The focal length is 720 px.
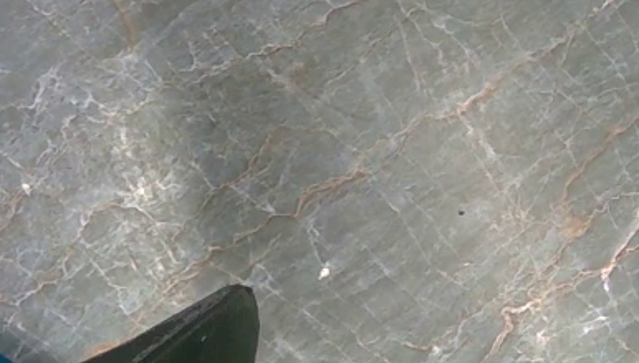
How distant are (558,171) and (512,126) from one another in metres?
0.029

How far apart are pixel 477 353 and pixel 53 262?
16.6 cm

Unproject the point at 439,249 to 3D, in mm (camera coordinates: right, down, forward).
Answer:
(49, 28, 288)

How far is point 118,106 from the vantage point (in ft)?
0.877

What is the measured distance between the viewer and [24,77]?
0.263 m

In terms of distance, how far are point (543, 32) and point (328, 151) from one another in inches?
3.84

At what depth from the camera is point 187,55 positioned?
0.266m

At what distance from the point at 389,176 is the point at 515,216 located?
56 mm

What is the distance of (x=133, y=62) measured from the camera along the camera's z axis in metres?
0.265

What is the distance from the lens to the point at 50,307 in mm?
277

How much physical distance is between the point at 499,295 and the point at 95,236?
0.515 ft

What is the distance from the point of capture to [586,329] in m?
0.301

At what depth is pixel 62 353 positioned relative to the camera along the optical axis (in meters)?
0.280

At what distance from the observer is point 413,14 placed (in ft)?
0.888

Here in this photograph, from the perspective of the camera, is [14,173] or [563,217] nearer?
[14,173]

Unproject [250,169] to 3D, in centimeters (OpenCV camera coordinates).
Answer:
(-2.4, -0.4, 27.5)

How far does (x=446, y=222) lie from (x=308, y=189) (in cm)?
5.6

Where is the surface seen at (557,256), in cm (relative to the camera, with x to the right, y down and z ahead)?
(10.1, 3.2, 29.4)

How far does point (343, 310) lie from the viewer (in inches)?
11.35
